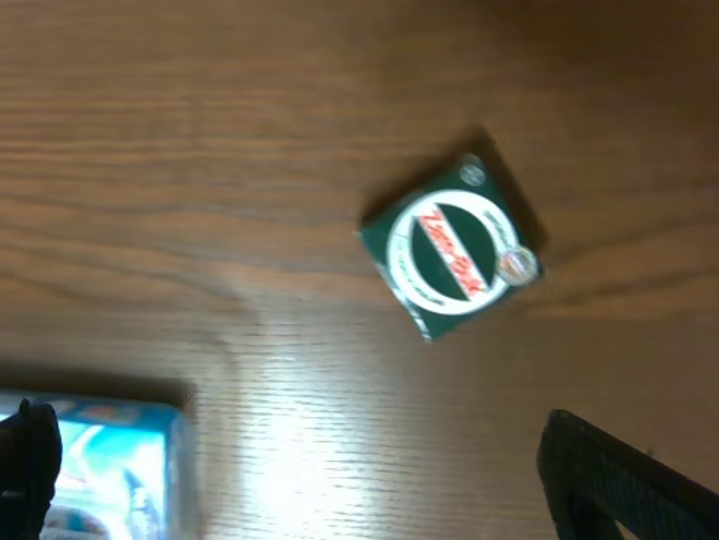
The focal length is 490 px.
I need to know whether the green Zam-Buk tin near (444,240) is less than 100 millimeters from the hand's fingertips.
No

